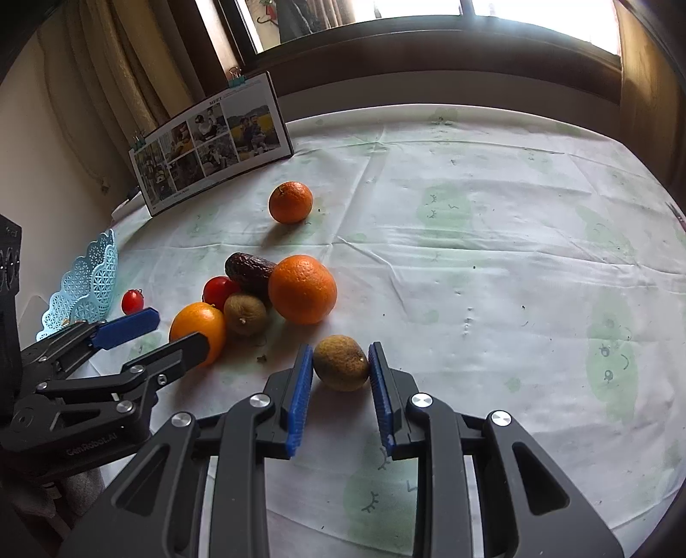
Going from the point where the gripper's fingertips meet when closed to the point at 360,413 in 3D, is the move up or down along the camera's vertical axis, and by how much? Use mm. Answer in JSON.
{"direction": "down", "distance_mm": 25}

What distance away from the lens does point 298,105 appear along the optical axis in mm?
614

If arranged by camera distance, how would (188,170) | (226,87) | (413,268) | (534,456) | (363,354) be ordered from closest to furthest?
(534,456) → (363,354) → (413,268) → (226,87) → (188,170)

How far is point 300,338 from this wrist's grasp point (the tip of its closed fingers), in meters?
0.031

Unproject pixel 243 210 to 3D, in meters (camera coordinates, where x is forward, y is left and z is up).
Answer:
(0.272, 0.108, 0.080)

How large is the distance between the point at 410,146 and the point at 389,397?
28.5 centimetres

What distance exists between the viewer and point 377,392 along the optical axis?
0.293 feet

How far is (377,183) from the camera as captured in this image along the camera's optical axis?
236 mm

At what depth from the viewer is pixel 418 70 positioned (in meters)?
0.464

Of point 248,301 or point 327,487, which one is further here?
point 248,301

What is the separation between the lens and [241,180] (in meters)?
0.342

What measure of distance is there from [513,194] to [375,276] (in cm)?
14.6

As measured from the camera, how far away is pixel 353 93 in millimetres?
555

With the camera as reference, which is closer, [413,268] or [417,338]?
[417,338]

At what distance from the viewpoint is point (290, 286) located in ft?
0.444

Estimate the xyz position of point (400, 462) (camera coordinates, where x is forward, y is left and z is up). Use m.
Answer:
(0.093, -0.026, -0.078)

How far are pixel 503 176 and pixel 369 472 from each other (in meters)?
0.255

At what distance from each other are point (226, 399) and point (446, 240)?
173 millimetres

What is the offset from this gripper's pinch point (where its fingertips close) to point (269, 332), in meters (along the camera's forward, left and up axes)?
(0.028, 0.045, 0.006)

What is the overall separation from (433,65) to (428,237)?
581 millimetres

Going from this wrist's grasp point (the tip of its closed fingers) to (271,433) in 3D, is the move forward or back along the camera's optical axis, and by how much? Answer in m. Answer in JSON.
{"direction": "back", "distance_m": 0.064}

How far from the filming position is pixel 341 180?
0.255m

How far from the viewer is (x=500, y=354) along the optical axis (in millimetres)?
110

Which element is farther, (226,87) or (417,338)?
(226,87)

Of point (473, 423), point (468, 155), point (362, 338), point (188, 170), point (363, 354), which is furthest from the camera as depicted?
point (188, 170)

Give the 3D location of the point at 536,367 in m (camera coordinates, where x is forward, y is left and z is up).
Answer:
(0.099, -0.097, -0.042)

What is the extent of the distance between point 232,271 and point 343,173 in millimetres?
168
